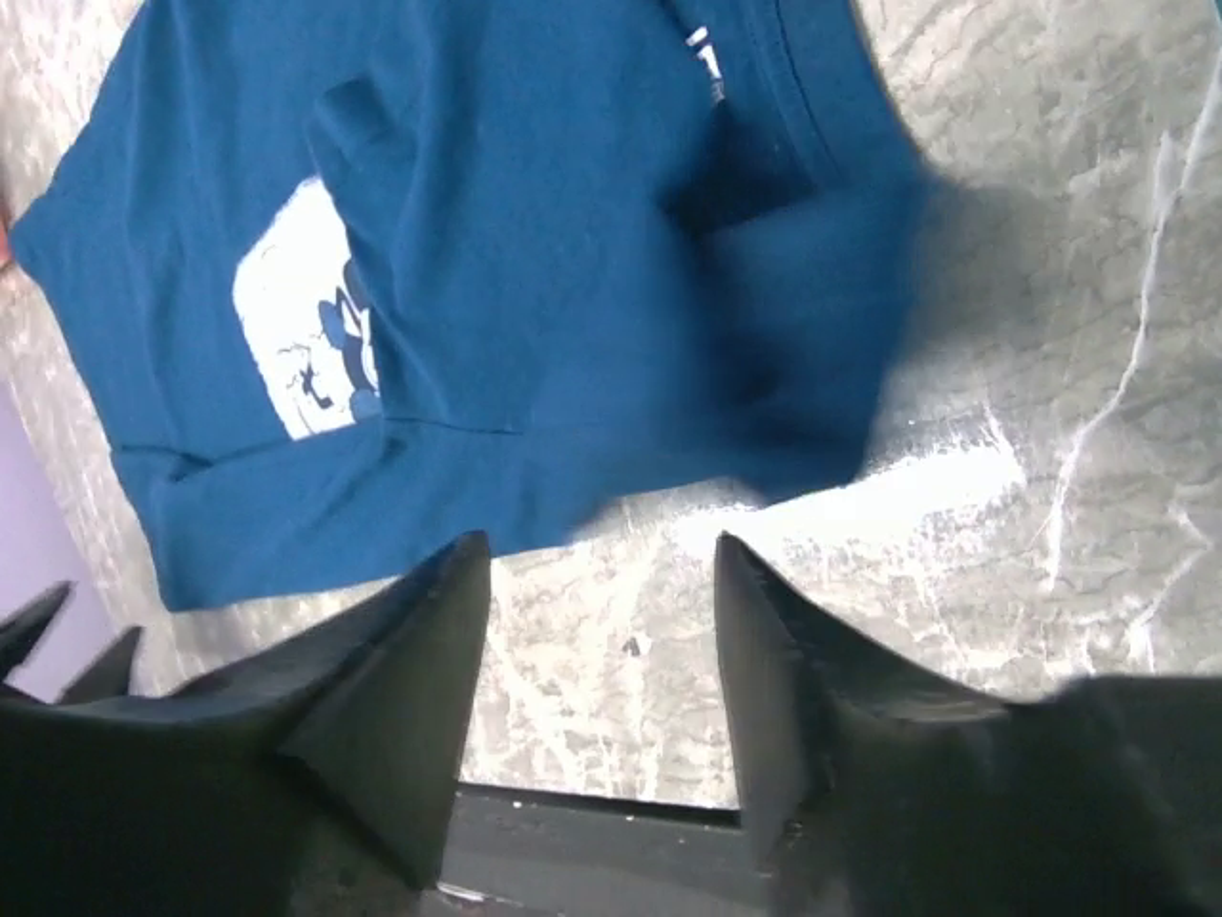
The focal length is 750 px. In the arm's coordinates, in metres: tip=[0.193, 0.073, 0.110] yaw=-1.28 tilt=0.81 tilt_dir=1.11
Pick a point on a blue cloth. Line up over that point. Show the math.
Blue cloth: at (405, 276)
Going straight down, the gripper lands at: (815, 423)
Error right in the picture ≈ -0.177 m
Error up in the picture ≈ 0.031 m
Picture right, in the arm's axes = (cos(yaw), sin(yaw)) = (cos(-1.28), sin(-1.28)) = (0.287, -0.958)
Picture up, in the arm's axes = (-sin(yaw), cos(yaw)) = (0.958, 0.287)
Move = error right × picture right + error up × picture up = -0.177 × (0.287, -0.958) + 0.031 × (0.958, 0.287) = (-0.021, 0.178) m
Target = tip + move = (0.193, 0.073) + (-0.021, 0.178) = (0.172, 0.251) m
Length of the move = √((-0.021)² + 0.178²) = 0.179 m
Already lined up (within 0.02 m)? 0.179 ≥ 0.02, so no
